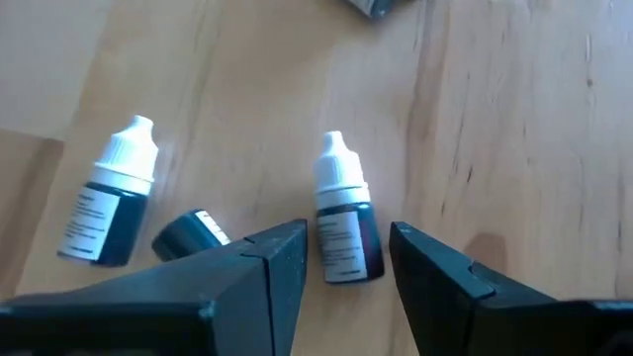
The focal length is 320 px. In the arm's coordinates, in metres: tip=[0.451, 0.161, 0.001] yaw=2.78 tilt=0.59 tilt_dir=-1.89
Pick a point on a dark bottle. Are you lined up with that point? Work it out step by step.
Dark bottle: pixel (343, 220)
Going straight down, the gripper lands at: (353, 234)
Offset right in the picture ≈ -0.005 m
Offset up in the picture ≈ 0.004 m
Picture right, in the arm's axes = (cos(yaw), sin(yaw)) = (cos(2.78), sin(2.78)) = (-0.935, 0.354)
Picture up, in the arm's axes = (-sin(yaw), cos(yaw)) = (-0.354, -0.935)
Move = offset right × picture right + offset up × picture up = -0.005 × (-0.935, 0.354) + 0.004 × (-0.354, -0.935) = (0.003, -0.006) m
Target = tip + move = (0.451, 0.161) + (0.003, -0.006) = (0.454, 0.155) m
Length of the move = √(0.003² + (-0.006)²) = 0.007 m
Lined up (within 0.02 m)? 0.007 < 0.02, so yes
